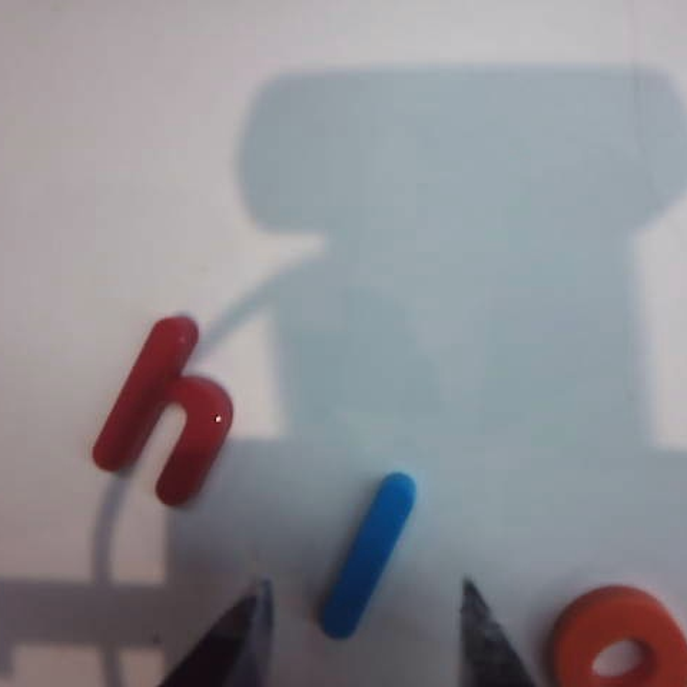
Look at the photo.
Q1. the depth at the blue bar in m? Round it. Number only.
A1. 0.12

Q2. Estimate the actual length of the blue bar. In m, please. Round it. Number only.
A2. 0.03

